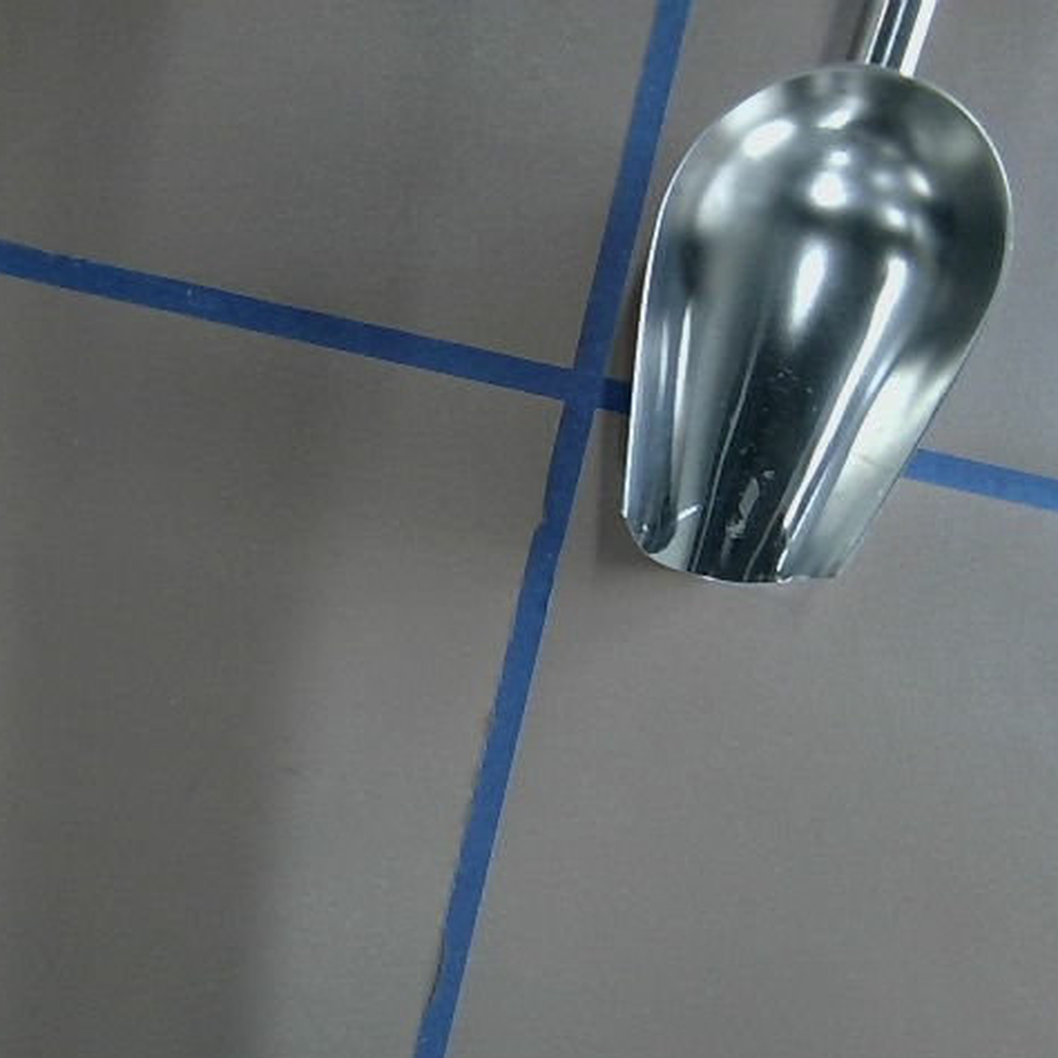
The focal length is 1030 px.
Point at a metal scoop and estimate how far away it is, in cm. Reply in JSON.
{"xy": [815, 311], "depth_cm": 29.4}
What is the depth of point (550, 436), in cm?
32.5
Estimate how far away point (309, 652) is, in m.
0.327
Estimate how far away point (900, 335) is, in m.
0.292
